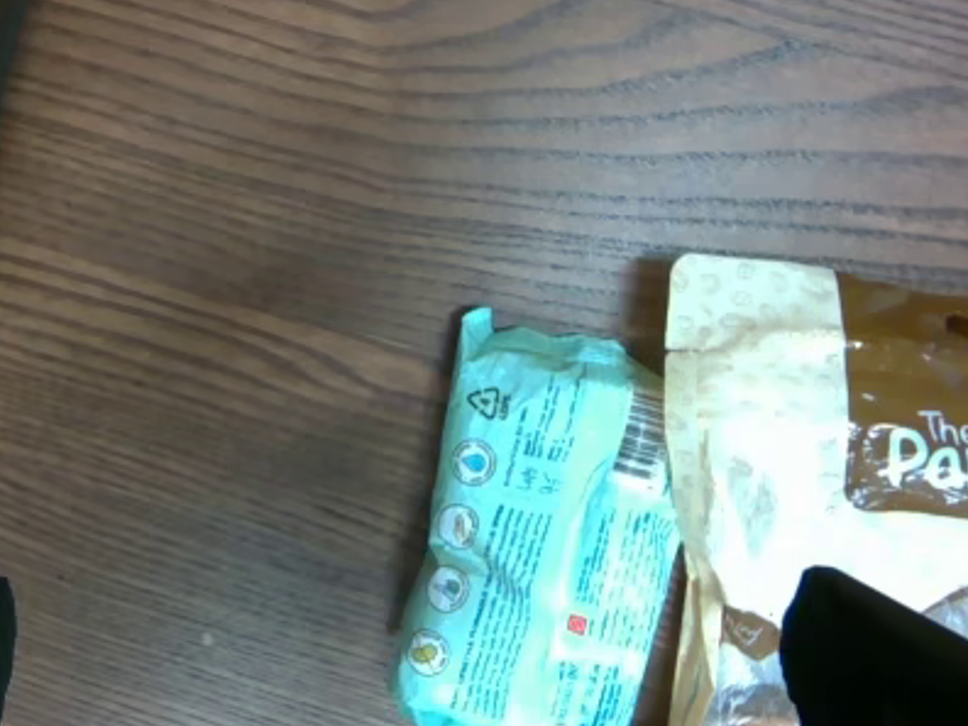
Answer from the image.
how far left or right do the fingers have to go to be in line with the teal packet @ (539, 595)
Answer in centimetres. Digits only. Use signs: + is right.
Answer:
4.4
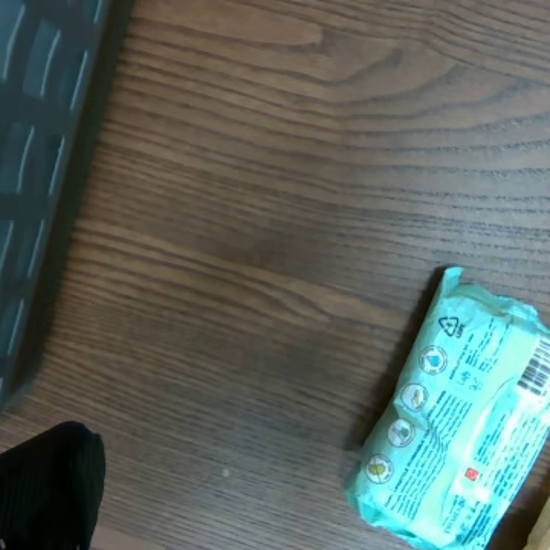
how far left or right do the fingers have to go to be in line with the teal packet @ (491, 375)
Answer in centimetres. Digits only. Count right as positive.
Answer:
7.0
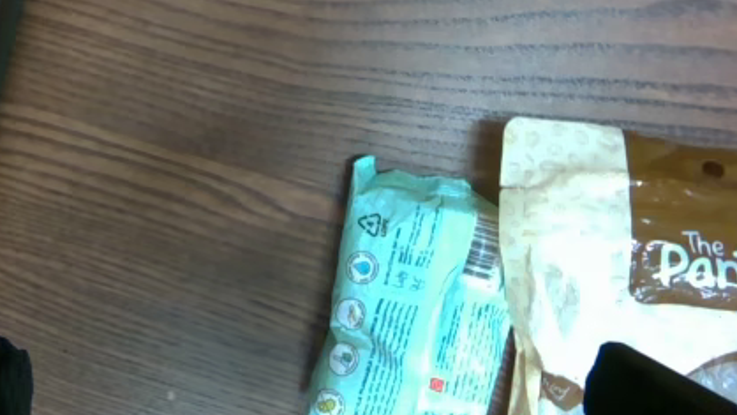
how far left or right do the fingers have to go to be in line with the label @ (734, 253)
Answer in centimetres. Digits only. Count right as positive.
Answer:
15.1
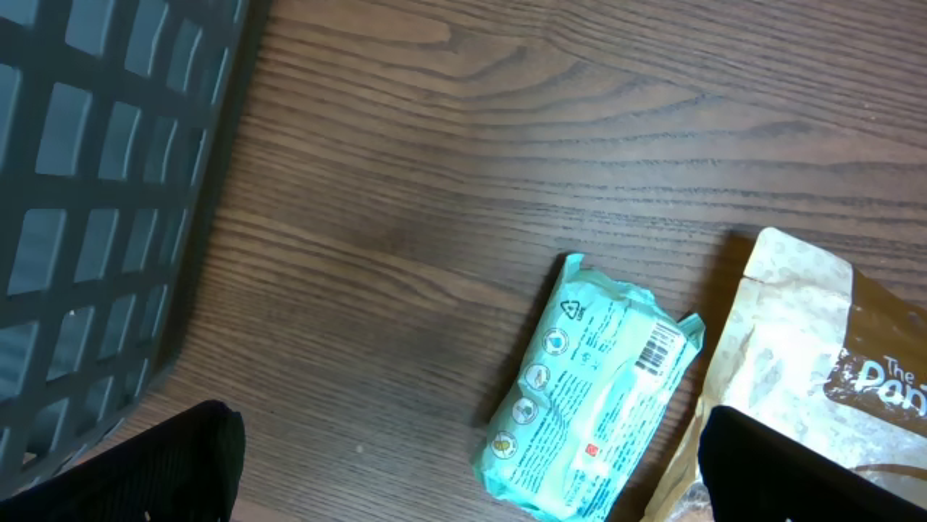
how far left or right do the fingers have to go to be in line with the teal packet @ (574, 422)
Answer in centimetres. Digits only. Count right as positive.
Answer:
5.3
